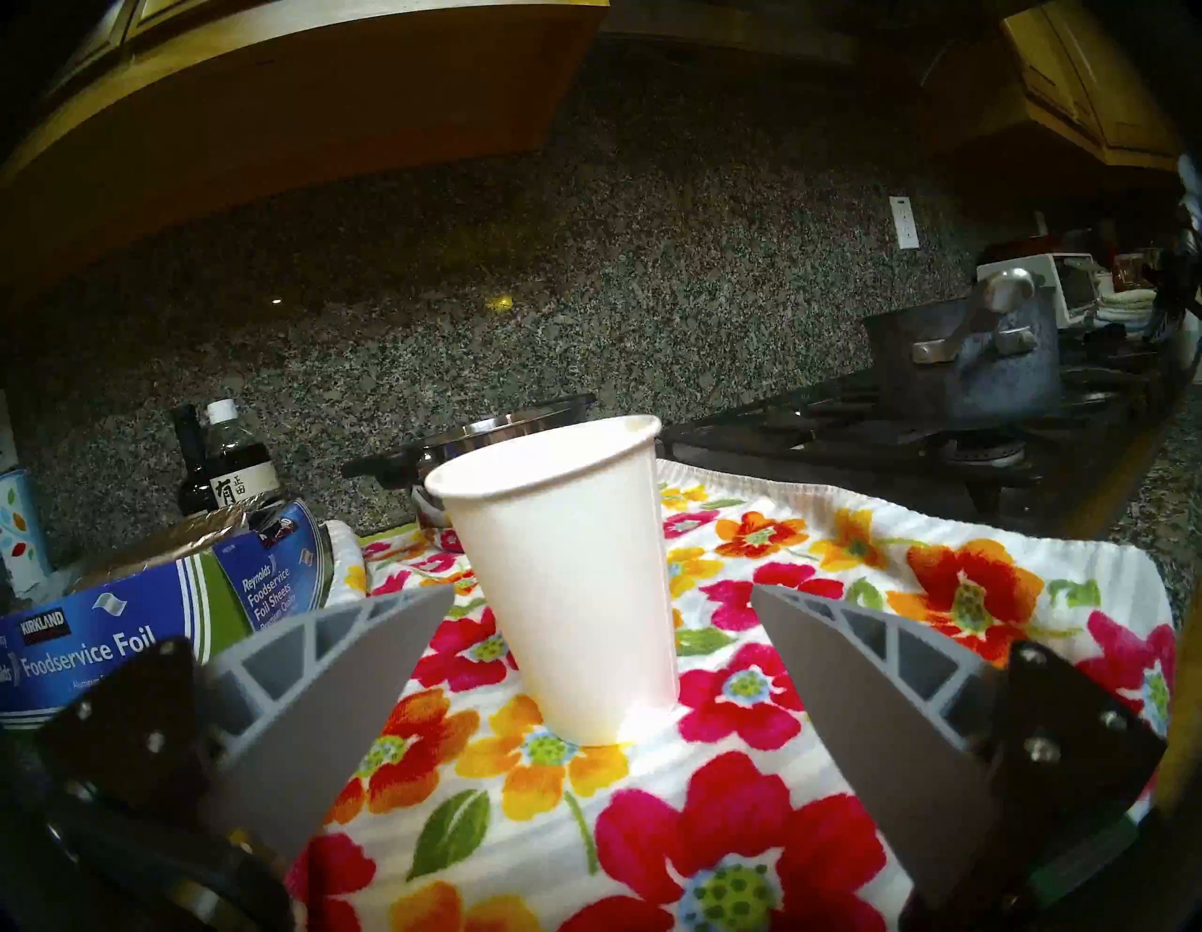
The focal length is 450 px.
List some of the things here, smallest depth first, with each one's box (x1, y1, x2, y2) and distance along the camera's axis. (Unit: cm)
white paper cup: [425, 415, 678, 745], 13.0 cm
black gas stove: [661, 331, 1174, 536], 22.3 cm
dark metal pot: [862, 280, 1060, 430], 27.9 cm
dark metal pot: [341, 393, 596, 526], 35.2 cm
soy sauce bottle: [206, 399, 280, 507], 43.1 cm
soy sauce bottle: [171, 404, 217, 517], 44.0 cm
white wall outlet: [889, 196, 919, 249], 86.0 cm

